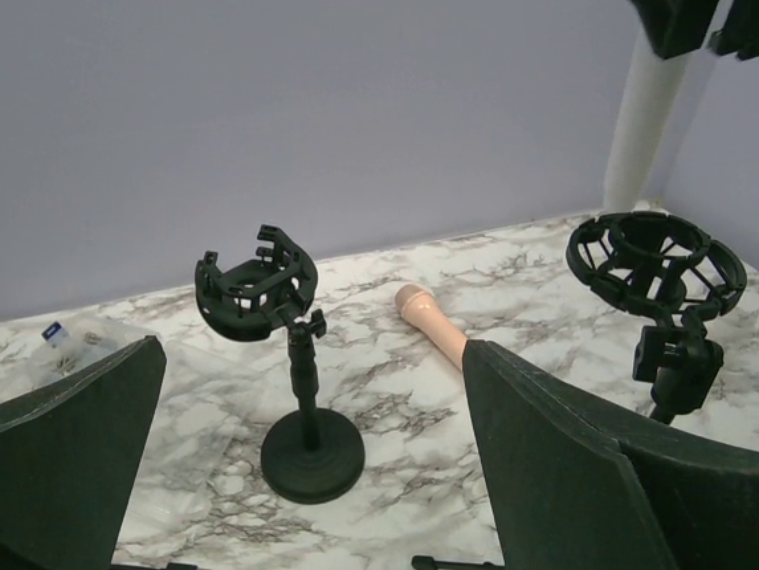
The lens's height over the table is 0.483m.
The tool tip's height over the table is 0.375m.
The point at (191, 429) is 0.000m above the table.
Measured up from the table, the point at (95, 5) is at 0.380m.
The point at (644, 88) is 0.380m above the table.
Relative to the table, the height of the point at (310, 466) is 0.018m.
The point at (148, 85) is 0.292m above the table.
